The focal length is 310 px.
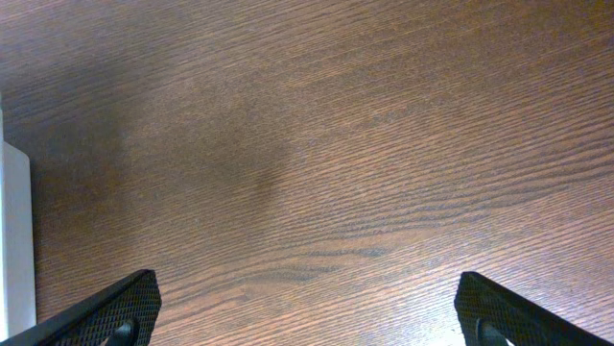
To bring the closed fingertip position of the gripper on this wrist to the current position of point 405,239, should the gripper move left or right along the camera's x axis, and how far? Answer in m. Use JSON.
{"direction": "right", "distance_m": 0.069}

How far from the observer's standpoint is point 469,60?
0.770 feet

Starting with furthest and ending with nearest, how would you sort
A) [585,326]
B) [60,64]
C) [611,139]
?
[60,64], [611,139], [585,326]

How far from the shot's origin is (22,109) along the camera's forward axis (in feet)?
0.80

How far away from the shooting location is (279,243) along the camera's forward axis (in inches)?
8.42

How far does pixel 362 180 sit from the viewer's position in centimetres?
22.0

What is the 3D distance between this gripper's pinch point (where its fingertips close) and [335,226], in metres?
0.12

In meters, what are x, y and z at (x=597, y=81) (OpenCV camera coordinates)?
(0.216, -0.067, 0.227)

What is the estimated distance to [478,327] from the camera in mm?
83

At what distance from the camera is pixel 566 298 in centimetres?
20.0

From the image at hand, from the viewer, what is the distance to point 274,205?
219mm

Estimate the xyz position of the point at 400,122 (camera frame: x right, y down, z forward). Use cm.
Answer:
(7.0, -3.6, 22.7)

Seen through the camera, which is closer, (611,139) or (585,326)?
(585,326)

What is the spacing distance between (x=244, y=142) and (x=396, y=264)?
137mm

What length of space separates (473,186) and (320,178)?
0.350ft

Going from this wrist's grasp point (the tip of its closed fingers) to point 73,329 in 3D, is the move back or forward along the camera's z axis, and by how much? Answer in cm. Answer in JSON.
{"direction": "back", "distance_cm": 3.3}

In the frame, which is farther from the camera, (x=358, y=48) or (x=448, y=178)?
(x=358, y=48)

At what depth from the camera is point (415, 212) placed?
0.21 metres

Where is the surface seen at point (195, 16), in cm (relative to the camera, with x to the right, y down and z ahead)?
(-8.9, -12.6, 25.3)

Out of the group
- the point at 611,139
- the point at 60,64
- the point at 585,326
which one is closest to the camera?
the point at 585,326

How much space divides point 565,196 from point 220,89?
10.18 inches

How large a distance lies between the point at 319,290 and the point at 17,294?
7.49 inches

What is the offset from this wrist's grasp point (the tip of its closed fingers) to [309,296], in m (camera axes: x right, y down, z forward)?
(0.004, 0.048, 0.112)

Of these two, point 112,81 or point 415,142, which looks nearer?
point 415,142

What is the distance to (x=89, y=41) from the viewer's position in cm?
25.2

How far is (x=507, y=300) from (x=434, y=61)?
0.21 metres

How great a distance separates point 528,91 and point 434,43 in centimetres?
7.7
